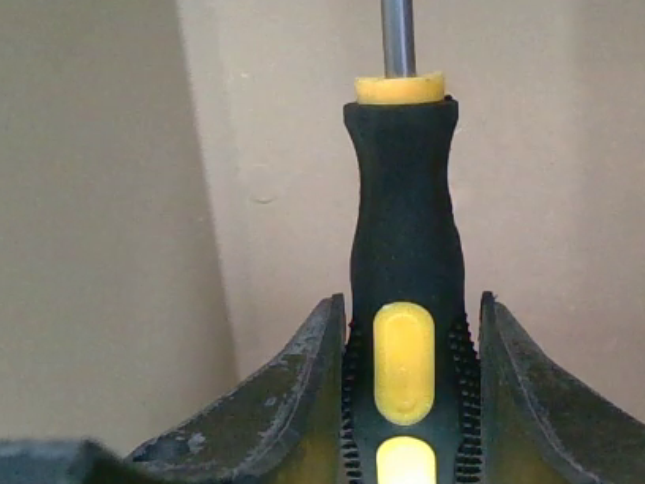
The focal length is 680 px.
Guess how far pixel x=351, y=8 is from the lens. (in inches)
About 9.4 in.
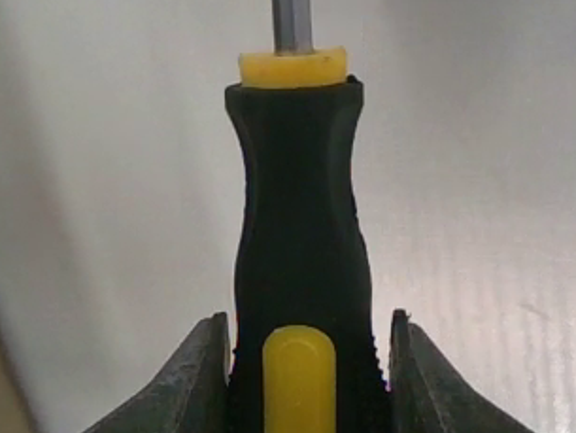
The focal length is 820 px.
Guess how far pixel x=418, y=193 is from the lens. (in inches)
About 7.3 in.
